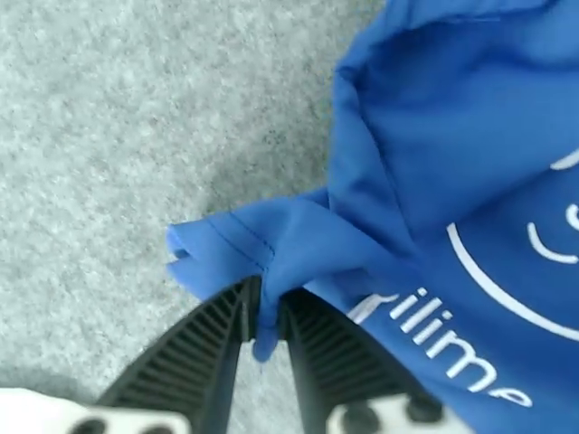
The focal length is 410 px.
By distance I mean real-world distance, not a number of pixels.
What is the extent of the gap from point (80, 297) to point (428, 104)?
0.184m

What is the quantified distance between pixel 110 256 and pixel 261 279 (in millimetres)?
102

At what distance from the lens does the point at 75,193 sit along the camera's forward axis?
0.202 metres

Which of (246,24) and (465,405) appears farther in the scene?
(246,24)

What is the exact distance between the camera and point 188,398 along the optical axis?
0.269 ft

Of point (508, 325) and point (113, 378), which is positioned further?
point (113, 378)

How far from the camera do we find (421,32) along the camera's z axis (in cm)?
14.6

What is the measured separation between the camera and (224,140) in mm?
182

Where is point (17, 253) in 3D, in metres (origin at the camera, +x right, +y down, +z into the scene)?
(-0.140, 0.019, 0.213)

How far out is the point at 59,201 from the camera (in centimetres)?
20.4

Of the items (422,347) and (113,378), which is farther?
(113,378)

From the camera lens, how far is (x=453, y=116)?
0.144 m

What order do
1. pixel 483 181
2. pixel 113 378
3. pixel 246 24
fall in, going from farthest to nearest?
pixel 113 378, pixel 246 24, pixel 483 181

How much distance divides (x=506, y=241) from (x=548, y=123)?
43mm

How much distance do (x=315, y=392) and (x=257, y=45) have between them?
144 mm

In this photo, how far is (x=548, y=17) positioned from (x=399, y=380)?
0.131 m

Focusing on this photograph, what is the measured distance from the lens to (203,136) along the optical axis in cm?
18.5

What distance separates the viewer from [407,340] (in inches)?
5.94

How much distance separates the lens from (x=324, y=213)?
0.447ft

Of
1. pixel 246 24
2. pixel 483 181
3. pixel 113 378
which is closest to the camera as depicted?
pixel 483 181

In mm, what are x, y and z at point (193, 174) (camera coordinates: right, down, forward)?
(-43, -20, 187)

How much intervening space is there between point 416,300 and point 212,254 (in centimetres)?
7.7

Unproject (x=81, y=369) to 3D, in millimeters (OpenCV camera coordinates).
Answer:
(-104, 76, 206)
